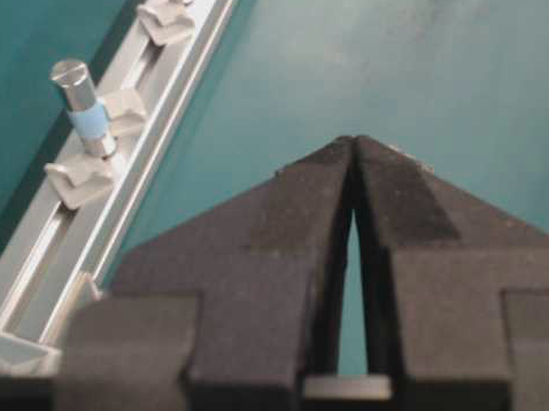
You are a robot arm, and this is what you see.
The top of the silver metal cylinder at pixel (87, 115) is 3 in above the work surface.
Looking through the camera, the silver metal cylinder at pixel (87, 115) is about 10 in away.
